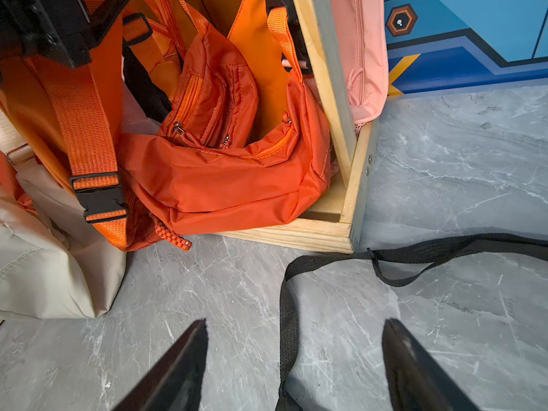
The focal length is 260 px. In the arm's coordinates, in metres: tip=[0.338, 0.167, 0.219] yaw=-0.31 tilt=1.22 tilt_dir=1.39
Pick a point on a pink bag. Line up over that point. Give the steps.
Pink bag: pixel (360, 41)
Going straight down, the gripper lands at: (368, 396)
Offset right in the image ≈ 0.070 m (as if seen from straight overhead; perspective puts the point's pixel left of the landing spot)
Offset up in the image ≈ 0.343 m
Image right, in the arm's axes = (cos(yaw), sin(yaw)) = (cos(-0.31), sin(-0.31)) = (0.952, -0.305)
Image up, in the arm's axes = (-sin(yaw), cos(yaw)) = (0.305, 0.952)
Move = offset right × image right + offset up × image up = 0.070 × (0.952, -0.305) + 0.343 × (0.305, 0.952) = (0.171, 0.305) m
Goal = tip + move = (0.338, 0.167) + (0.171, 0.305) = (0.509, 0.472) m
Distance to move = √(0.171² + 0.305²) = 0.350 m
Lined up before the move (within 0.02 m)? 0.350 ≥ 0.02, so no
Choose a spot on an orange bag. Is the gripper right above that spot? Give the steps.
Orange bag: pixel (221, 177)
Going straight down, the gripper lands at: (368, 396)
Offset right in the image ≈ -0.134 m
Offset up in the image ≈ 0.202 m
Image right, in the arm's axes = (cos(yaw), sin(yaw)) = (cos(-0.31), sin(-0.31)) = (0.952, -0.305)
Image up, in the arm's axes = (-sin(yaw), cos(yaw)) = (0.305, 0.952)
Move = offset right × image right + offset up × image up = -0.134 × (0.952, -0.305) + 0.202 × (0.305, 0.952) = (-0.066, 0.233) m
Goal = tip + move = (0.338, 0.167) + (-0.066, 0.233) = (0.272, 0.400) m
Distance to move = √((-0.066)² + 0.233²) = 0.242 m
Lined up (within 0.02 m)? 0.242 ≥ 0.02, so no
